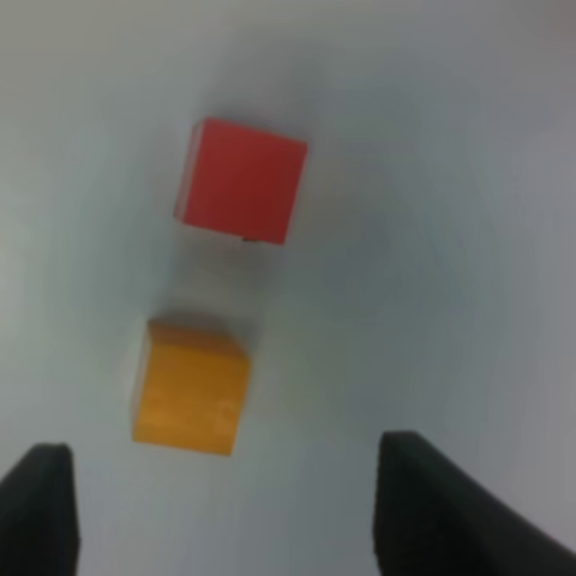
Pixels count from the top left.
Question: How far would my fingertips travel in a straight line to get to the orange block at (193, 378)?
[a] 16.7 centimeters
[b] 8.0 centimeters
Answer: [a] 16.7 centimeters

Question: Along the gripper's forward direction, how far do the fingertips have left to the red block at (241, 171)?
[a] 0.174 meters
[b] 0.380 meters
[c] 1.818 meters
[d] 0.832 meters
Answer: [a] 0.174 meters

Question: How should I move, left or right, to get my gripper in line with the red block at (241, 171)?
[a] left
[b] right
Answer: [b] right

